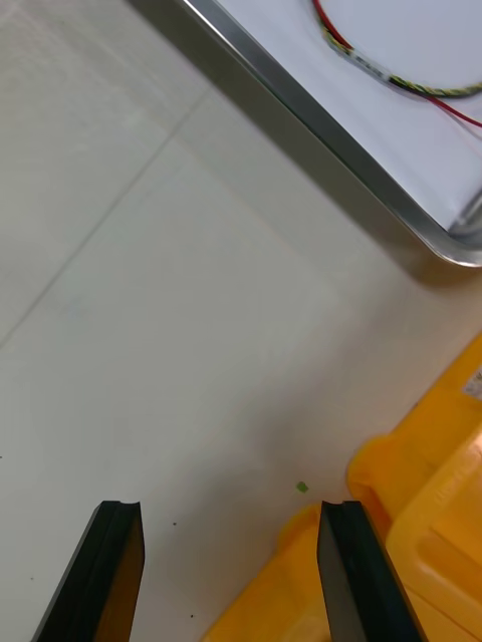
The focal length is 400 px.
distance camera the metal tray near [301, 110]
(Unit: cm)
19.9 centimeters.
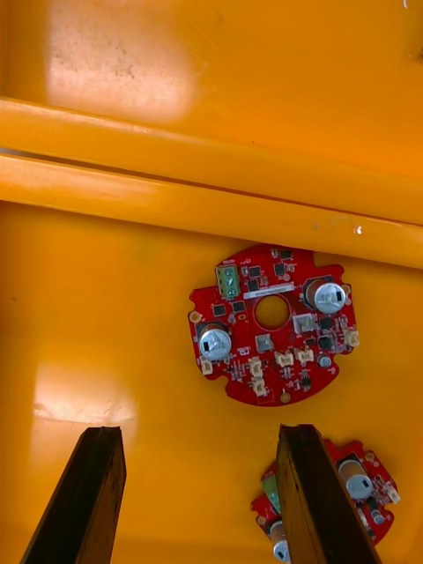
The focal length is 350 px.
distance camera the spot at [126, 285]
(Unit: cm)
19.0 centimeters.
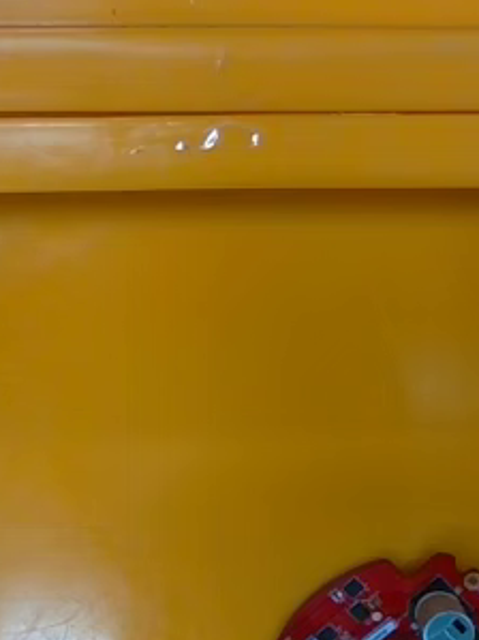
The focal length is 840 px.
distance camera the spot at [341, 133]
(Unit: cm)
17.9 centimeters.
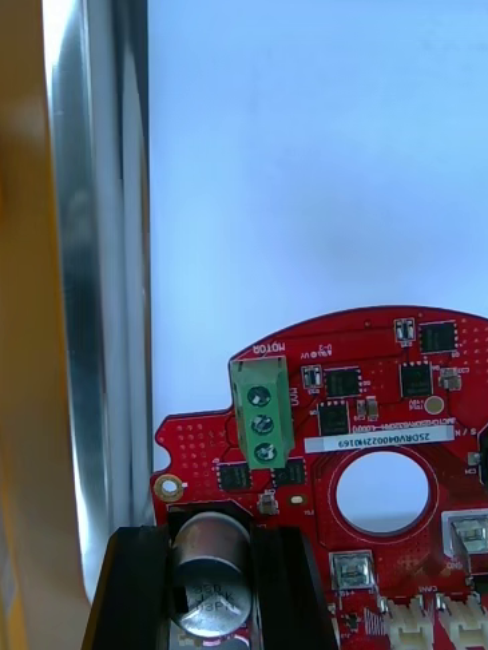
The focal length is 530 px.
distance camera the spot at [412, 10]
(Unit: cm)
14.8 centimeters.
